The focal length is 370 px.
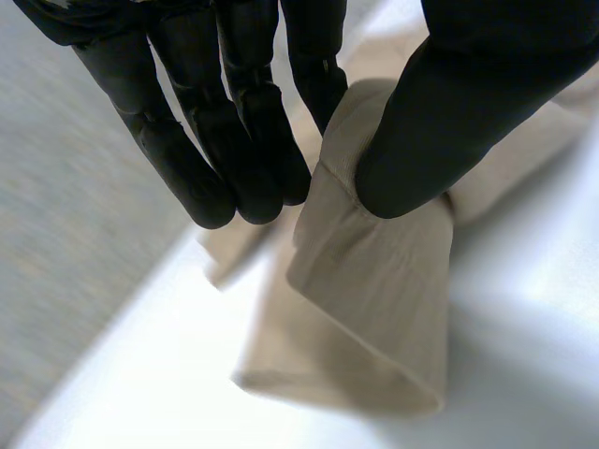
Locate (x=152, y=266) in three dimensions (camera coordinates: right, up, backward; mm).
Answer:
(-245, -64, -607)

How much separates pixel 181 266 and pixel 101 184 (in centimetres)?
17.1

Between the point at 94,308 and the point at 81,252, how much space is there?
9.2 centimetres

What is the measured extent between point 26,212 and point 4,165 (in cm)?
6.8

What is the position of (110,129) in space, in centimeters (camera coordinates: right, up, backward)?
(-28.4, 14.7, -54.7)

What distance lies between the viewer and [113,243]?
57.3 cm

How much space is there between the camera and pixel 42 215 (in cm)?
52.1

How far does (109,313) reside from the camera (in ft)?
1.92

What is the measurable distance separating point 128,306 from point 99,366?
10.0 centimetres

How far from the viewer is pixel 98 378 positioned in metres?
0.50

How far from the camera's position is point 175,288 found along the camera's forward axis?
1.731 ft

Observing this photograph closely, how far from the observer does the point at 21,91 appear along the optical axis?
0.49 metres

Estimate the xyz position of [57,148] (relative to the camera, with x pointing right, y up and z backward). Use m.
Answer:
(-0.345, 0.113, -0.518)

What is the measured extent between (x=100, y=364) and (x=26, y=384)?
5.11 inches

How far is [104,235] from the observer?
0.56 metres

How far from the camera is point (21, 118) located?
0.49 meters

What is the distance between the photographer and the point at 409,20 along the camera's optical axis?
0.58 m

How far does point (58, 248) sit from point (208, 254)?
224 millimetres
